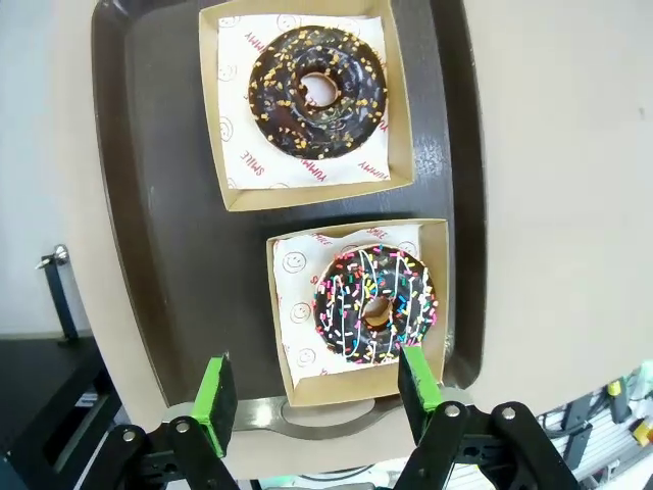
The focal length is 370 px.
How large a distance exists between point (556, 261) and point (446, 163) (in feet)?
0.528

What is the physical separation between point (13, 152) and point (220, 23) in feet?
4.150

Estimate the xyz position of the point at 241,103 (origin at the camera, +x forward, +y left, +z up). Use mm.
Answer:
(246, 61, 105)

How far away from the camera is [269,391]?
1.063ft

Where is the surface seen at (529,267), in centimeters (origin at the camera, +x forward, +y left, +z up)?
(31.9, -19.5, -1.7)

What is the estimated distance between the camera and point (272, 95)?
22.1 centimetres

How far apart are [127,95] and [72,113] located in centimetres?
5.6

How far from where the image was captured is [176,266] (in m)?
0.288

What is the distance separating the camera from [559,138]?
0.288 meters

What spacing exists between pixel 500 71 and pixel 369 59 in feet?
0.433

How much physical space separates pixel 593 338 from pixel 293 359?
35.5 cm

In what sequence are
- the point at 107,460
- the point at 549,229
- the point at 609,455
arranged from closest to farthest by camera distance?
1. the point at 107,460
2. the point at 549,229
3. the point at 609,455

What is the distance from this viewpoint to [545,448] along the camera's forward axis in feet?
0.242

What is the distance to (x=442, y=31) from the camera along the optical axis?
250mm

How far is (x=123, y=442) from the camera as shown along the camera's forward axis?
82mm

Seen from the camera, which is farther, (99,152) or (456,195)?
(456,195)

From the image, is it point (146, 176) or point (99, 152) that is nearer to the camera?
point (99, 152)

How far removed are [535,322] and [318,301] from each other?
23.6 cm

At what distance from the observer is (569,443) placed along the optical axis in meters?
0.599

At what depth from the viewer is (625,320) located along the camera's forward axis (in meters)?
0.356

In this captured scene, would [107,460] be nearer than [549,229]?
Yes

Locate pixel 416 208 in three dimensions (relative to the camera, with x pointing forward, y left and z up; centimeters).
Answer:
(29.0, -7.3, 3.3)

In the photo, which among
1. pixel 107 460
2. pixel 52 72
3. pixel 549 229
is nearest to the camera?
pixel 107 460
